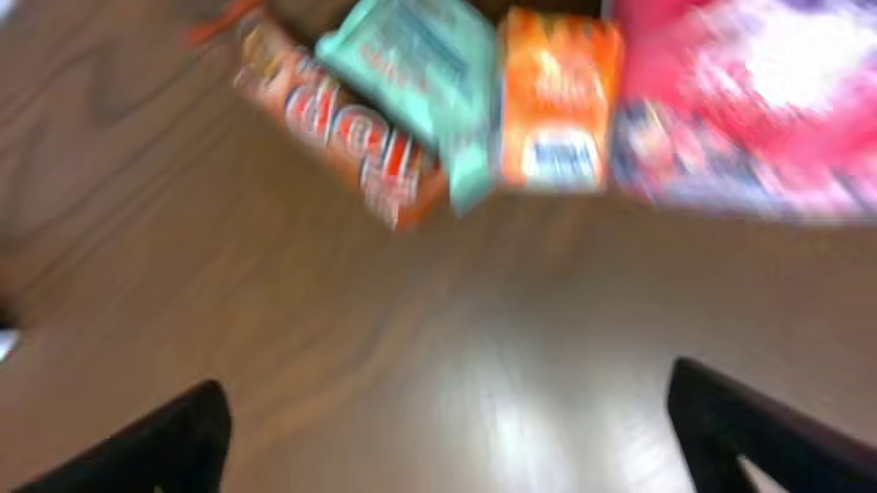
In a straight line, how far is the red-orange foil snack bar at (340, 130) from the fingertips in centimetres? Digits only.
20.1

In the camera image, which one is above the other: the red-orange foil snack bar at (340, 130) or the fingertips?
the red-orange foil snack bar at (340, 130)

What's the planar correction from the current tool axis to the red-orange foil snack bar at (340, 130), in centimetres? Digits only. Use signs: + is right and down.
[-5.6, -2.4]

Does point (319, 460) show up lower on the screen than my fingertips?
yes

